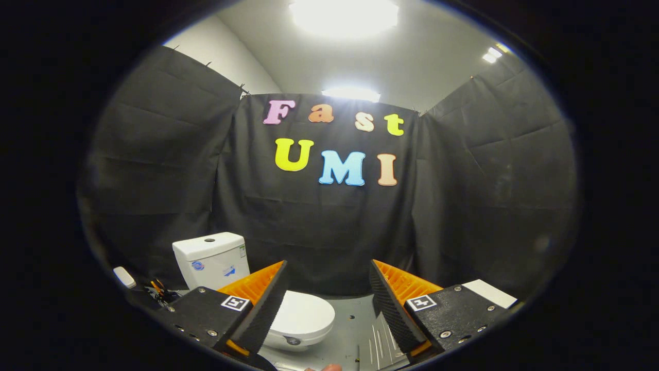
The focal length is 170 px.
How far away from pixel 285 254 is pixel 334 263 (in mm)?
402

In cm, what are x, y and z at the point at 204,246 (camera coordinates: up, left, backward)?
(-25.4, 48.9, -43.6)

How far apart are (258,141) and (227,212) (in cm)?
69.9

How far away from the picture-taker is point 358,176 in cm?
123.5

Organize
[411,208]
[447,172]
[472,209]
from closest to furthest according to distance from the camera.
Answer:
[472,209] → [447,172] → [411,208]

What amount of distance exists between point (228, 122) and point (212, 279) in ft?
4.51

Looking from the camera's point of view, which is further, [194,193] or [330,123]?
[330,123]

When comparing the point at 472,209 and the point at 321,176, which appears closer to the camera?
the point at 472,209

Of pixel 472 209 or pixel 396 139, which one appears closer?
pixel 472 209

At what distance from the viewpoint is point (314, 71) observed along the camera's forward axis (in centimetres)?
187.8

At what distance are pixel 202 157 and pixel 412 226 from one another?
1.72m

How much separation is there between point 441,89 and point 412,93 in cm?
54.9

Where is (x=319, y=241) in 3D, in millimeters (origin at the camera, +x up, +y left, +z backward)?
(-471, 113, -1208)

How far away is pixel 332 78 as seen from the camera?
2.04 meters

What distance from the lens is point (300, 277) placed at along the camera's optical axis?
47.05 inches

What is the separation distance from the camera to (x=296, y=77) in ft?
6.63

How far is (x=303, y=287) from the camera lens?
119.5 cm

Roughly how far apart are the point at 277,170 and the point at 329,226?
2.056ft

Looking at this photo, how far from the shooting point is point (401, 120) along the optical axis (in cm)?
128.6

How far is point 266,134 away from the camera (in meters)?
1.22

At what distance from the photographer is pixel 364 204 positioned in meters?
1.23

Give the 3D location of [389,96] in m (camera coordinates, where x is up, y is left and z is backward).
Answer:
(1.786, -0.944, -2.312)

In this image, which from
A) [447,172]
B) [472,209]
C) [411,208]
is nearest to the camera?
[472,209]
